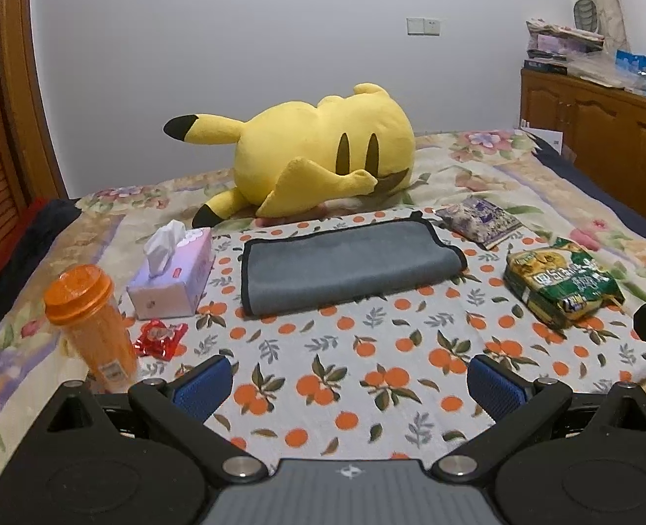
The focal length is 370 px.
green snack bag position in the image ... x=560, y=283
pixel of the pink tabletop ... Pink tabletop not visible.
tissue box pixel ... x=175, y=278
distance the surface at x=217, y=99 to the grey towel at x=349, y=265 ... 144.6 cm.
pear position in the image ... Pear not visible.
